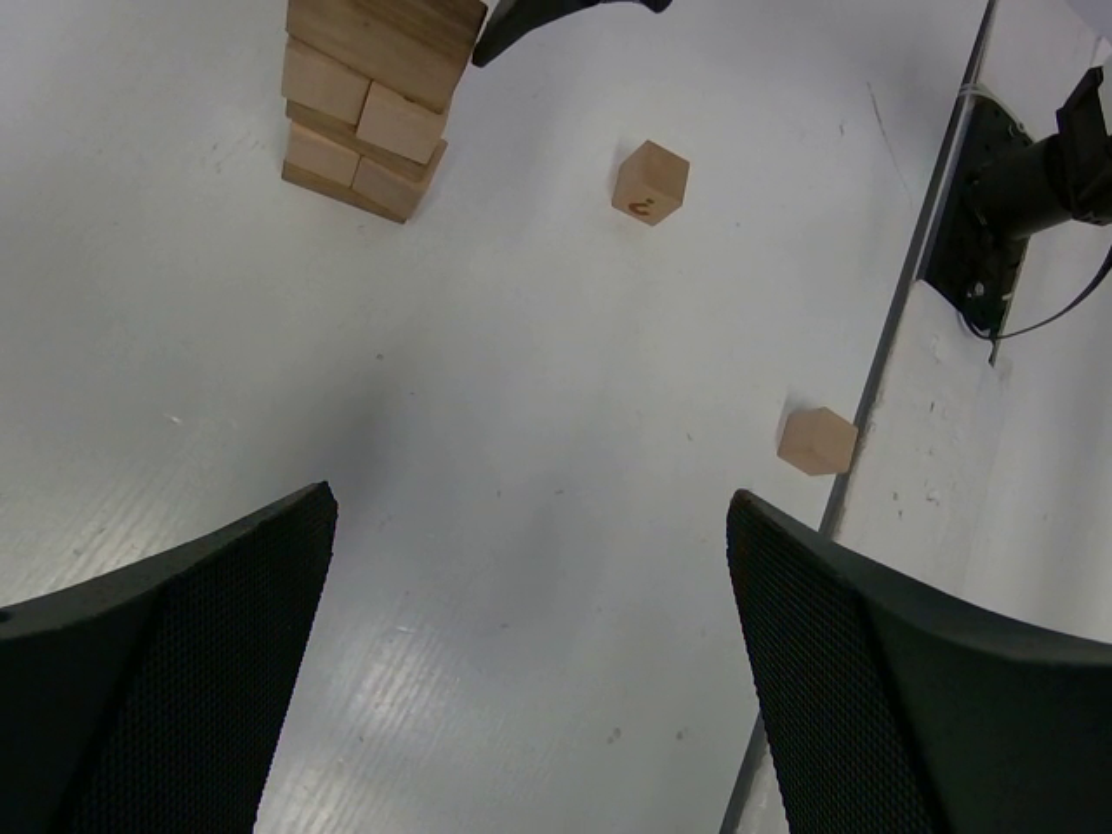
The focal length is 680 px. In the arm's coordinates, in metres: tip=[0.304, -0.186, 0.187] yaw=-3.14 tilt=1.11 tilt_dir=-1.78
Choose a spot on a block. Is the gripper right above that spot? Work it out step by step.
Block: at (650, 186)
Spot straight below the gripper: (385, 525)
Gap right in the image ≈ 0.125 m
Gap up in the image ≈ 0.185 m
Image right, in the arm's axes = (cos(yaw), sin(yaw)) = (cos(-3.14), sin(-3.14)) = (-1.000, -0.002)
Image up, in the arm's axes = (-sin(yaw), cos(yaw)) = (0.002, -1.000)
Move = gap right * image right + gap up * image up = 0.125 * (-1.000, -0.002) + 0.185 * (0.002, -1.000) = (-0.125, -0.185) m
Goal = tip + move = (0.304, -0.186) + (-0.125, -0.185) = (0.179, -0.371) m
Length of the move = sqrt((-0.125)^2 + (-0.185)^2) = 0.223 m
Lined up (within 0.02 m)? 0.223 >= 0.02, so no
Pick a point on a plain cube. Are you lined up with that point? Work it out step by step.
Plain cube: at (310, 152)
Spot straight below the gripper: (385, 525)
Gap right in the image ≈ -0.048 m
Gap up in the image ≈ 0.156 m
Image right, in the arm's axes = (cos(yaw), sin(yaw)) = (cos(-3.14), sin(-3.14)) = (-1.000, -0.002)
Image up, in the arm's axes = (-sin(yaw), cos(yaw)) = (0.002, -1.000)
Move = gap right * image right + gap up * image up = -0.048 * (-1.000, -0.002) + 0.156 * (0.002, -1.000) = (0.048, -0.156) m
Goal = tip + move = (0.304, -0.186) + (0.048, -0.156) = (0.352, -0.342) m
Length of the move = sqrt(0.048^2 + (-0.156)^2) = 0.163 m
Lined up (within 0.02 m)? 0.163 >= 0.02, so no
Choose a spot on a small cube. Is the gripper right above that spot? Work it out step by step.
Small cube: at (395, 122)
Spot straight below the gripper: (385, 525)
Gap right in the image ≈ -0.020 m
Gap up in the image ≈ 0.148 m
Image right, in the arm's axes = (cos(yaw), sin(yaw)) = (cos(-3.14), sin(-3.14)) = (-1.000, -0.002)
Image up, in the arm's axes = (-sin(yaw), cos(yaw)) = (0.002, -1.000)
Move = gap right * image right + gap up * image up = -0.020 * (-1.000, -0.002) + 0.148 * (0.002, -1.000) = (0.020, -0.148) m
Goal = tip + move = (0.304, -0.186) + (0.020, -0.148) = (0.324, -0.334) m
Length of the move = sqrt(0.020^2 + (-0.148)^2) = 0.149 m
Lined up (within 0.02 m)? 0.149 >= 0.02, so no
